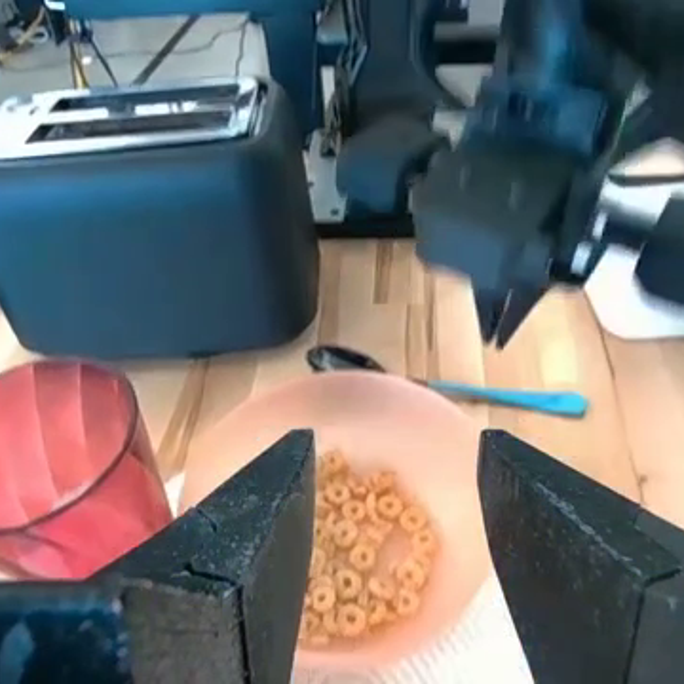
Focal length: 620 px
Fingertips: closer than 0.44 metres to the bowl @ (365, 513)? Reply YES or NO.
YES
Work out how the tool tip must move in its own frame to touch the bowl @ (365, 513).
right by 0.004 metres / down by 0.170 metres / forward by 0.225 metres
